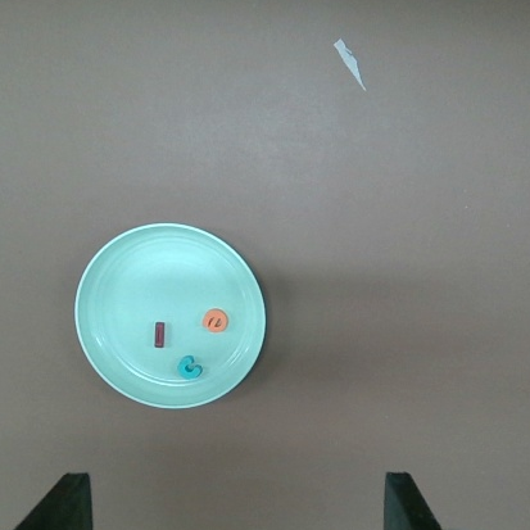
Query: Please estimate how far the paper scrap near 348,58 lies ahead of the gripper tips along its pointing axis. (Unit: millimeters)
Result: 348 mm
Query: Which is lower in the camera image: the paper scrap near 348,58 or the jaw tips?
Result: the jaw tips
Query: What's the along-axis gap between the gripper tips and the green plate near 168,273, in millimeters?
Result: 367 mm
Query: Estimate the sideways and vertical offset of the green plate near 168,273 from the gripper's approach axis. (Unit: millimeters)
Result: left: 98 mm and up: 53 mm
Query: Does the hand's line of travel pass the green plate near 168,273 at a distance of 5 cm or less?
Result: nope
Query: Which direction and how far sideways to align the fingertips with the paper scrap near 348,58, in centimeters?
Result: right: 8.6 cm
